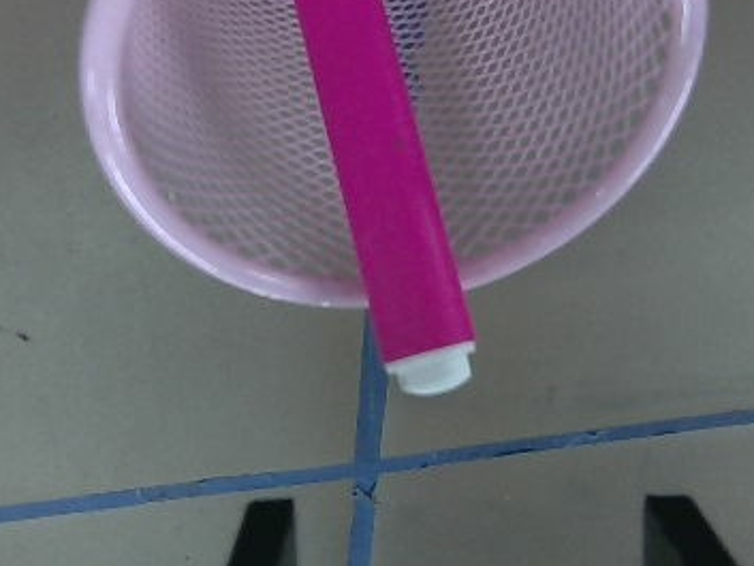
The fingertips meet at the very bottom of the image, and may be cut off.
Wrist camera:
Say how the jaws should travel, in their own frame, to arrive at the long pink pen at (364,139).
Options: 1.7cm left; 6.6cm down; 0.1cm back | 1.7cm left; 6.6cm up; 0.1cm back
Answer: 1.7cm left; 6.6cm up; 0.1cm back
